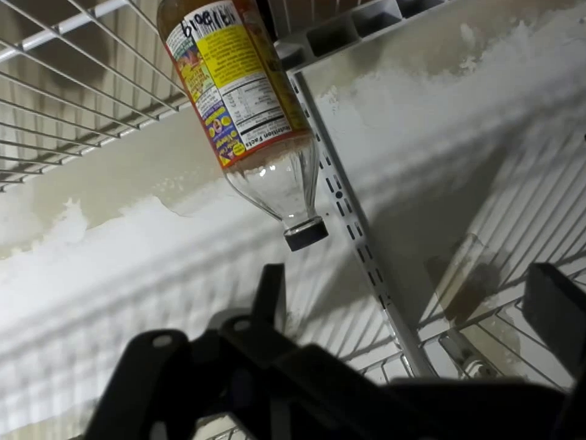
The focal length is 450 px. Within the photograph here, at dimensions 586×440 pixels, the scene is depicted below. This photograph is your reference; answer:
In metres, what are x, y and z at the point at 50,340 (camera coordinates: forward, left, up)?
(0.580, 0.300, -0.151)

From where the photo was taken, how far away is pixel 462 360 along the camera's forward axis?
1.723 ft

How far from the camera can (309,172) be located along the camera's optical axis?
313mm

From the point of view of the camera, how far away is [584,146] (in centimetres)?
52.4

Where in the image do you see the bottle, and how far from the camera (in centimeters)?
(242, 86), 28.6 centimeters

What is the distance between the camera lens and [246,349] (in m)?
0.10

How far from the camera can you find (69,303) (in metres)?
0.58

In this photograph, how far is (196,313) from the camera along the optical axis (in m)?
0.57

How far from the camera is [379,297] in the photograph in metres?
0.55

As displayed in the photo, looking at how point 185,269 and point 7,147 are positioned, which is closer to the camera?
point 7,147

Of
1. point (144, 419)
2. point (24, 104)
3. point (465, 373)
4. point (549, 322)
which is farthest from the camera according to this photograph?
point (465, 373)

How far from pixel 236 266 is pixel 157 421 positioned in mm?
487

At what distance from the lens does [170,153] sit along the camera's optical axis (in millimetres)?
566

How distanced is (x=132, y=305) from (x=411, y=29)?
0.48 meters

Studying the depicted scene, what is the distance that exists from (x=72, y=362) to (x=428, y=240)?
0.47 m

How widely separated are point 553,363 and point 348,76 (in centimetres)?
43.9

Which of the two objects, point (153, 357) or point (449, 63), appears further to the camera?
point (449, 63)

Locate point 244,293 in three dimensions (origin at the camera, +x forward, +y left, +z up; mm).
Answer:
(569, 60, -93)
